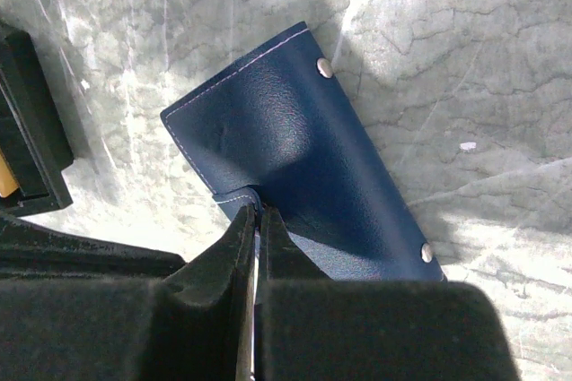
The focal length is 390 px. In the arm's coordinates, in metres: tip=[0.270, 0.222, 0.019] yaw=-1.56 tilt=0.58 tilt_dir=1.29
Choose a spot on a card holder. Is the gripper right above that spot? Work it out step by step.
Card holder: pixel (266, 129)
Going straight down, the gripper lands at: (292, 178)
Error right in the picture ≈ -0.002 m
Error up in the picture ≈ 0.033 m
Picture right, in the arm's axes = (cos(yaw), sin(yaw)) = (cos(-1.56), sin(-1.56)) = (0.011, -1.000)
Picture up, in the arm's axes = (-sin(yaw), cos(yaw)) = (1.000, 0.011)
Move = error right × picture right + error up × picture up = -0.002 × (0.011, -1.000) + 0.033 × (1.000, 0.011) = (0.033, 0.002) m
Target = tip + move = (0.270, 0.222) + (0.033, 0.002) = (0.303, 0.224) m
Length of the move = √(0.033² + 0.002²) = 0.033 m
Lined up (within 0.02 m)? 0.033 ≥ 0.02, so no
